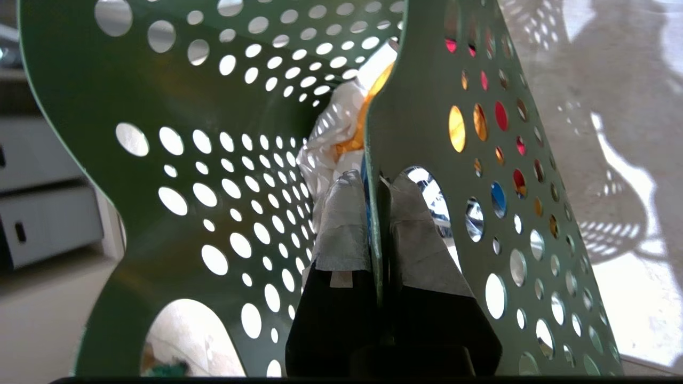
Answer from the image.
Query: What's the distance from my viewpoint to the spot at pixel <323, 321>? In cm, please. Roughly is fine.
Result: about 7 cm
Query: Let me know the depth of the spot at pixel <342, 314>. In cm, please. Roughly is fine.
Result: about 7 cm
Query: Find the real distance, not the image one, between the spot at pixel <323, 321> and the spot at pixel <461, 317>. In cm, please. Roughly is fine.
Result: about 3 cm
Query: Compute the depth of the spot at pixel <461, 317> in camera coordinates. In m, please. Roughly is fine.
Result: about 0.07 m
